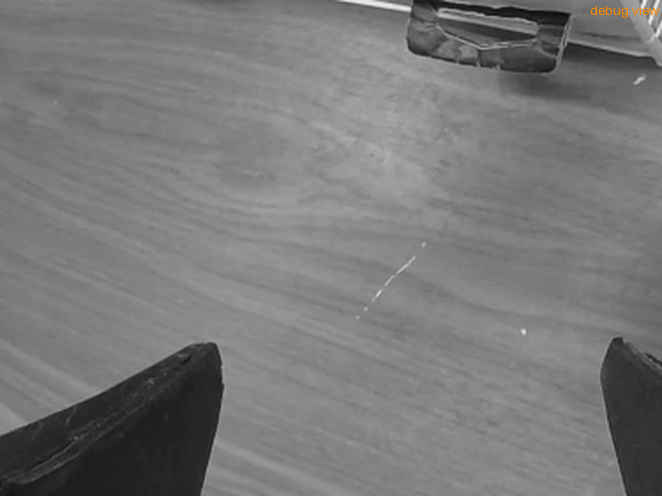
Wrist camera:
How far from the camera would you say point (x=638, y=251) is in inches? Approx. 9.0 in
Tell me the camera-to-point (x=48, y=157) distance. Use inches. Approx. 15.6 in
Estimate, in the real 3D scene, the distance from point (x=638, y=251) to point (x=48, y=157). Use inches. Approx. 12.3 in
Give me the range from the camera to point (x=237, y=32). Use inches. Approx. 12.8 in
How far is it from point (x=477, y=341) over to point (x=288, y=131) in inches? Approx. 4.9 in
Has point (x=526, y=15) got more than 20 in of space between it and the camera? No
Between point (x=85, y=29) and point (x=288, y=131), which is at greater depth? Point (x=85, y=29)
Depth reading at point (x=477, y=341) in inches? Approx. 10.3 in
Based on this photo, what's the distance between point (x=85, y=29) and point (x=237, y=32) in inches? Approx. 4.0 in
